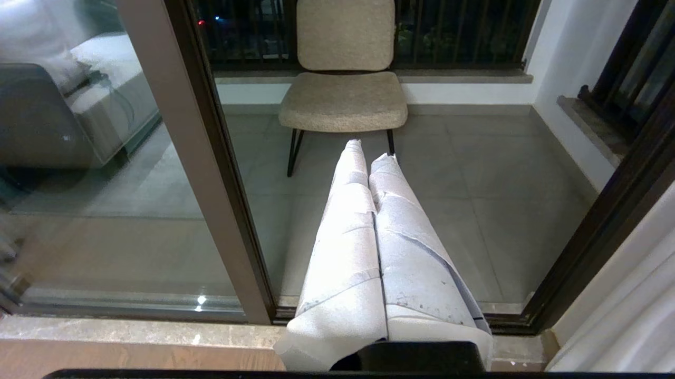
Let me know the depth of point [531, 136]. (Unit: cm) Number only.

208.3

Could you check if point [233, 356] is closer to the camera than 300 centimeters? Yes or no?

yes

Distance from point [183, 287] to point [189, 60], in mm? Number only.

876

